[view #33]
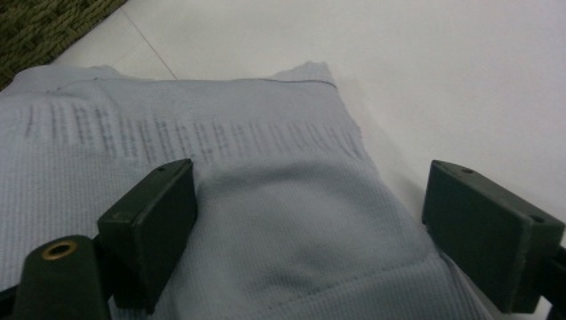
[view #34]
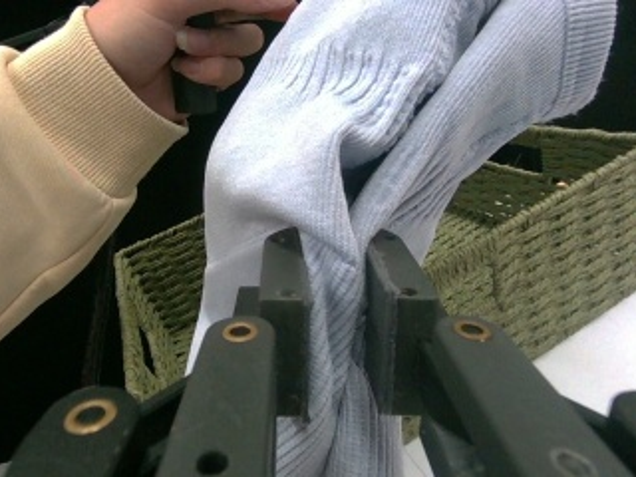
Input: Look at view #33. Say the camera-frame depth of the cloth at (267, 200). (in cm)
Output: I'd estimate 9.7 cm.
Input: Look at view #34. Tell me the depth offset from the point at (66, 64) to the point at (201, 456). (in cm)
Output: Depth difference is -15.3 cm.
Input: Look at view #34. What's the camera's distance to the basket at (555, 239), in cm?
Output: Approximately 29.2 cm.
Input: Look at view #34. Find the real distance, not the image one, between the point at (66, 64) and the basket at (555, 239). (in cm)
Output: About 30.3 cm apart.
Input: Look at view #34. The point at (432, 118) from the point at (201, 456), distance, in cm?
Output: About 8.7 cm.
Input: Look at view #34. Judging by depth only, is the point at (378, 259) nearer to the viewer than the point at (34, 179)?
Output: yep
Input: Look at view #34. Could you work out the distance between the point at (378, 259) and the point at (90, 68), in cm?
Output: My estimate is 18.5 cm.
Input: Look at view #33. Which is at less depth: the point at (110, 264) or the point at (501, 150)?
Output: That would be the point at (110, 264).
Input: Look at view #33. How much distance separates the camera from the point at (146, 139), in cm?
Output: The depth is 11.2 cm.
